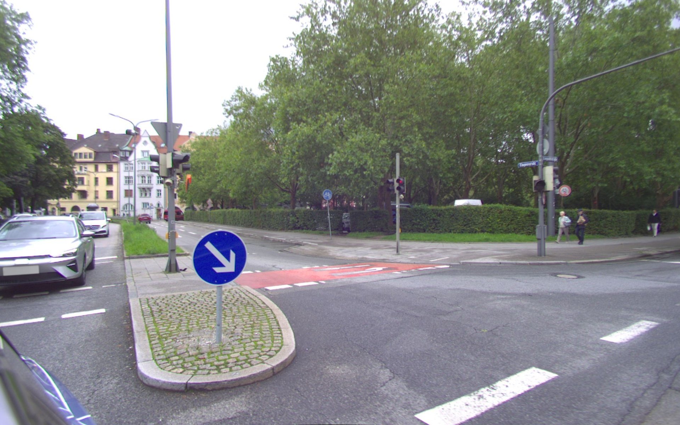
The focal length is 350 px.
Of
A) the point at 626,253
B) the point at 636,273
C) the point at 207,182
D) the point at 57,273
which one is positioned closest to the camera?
the point at 57,273

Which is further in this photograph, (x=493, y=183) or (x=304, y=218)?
(x=493, y=183)

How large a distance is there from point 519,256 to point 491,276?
423 cm

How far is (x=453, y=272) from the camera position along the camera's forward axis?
388 inches

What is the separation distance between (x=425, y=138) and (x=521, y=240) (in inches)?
311

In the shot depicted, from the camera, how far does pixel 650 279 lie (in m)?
8.41

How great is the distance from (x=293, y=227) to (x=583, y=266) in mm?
21124

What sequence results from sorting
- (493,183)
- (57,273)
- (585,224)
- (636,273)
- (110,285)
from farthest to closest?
(493,183), (585,224), (636,273), (110,285), (57,273)

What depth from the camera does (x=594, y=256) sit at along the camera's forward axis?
13.1 m

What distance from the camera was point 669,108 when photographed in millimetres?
17675

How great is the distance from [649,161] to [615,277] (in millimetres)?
17791

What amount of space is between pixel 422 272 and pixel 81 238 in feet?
28.6

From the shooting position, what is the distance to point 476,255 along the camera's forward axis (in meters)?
13.0

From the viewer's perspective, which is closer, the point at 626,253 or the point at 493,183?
the point at 626,253

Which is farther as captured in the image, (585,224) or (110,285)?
(585,224)

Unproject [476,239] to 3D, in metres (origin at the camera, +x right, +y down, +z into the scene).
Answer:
(7.27, 1.39, 18.17)

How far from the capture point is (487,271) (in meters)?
10.0

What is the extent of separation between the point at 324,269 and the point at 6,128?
2560 cm

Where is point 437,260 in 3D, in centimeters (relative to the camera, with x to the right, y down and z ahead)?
(358, 166, 1231)

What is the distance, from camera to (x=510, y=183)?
54.2 metres

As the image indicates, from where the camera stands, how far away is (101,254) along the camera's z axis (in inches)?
566

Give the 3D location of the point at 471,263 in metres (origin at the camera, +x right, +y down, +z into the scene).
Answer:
(4.36, 1.62, 11.24)

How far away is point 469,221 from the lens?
864 inches
